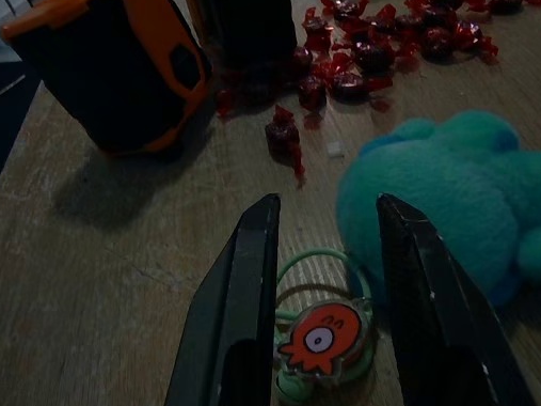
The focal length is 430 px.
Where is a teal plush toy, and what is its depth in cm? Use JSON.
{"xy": [504, 204], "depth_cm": 14.6}
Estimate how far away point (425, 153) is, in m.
0.163
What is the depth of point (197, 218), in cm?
20.9
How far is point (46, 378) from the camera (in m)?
0.159
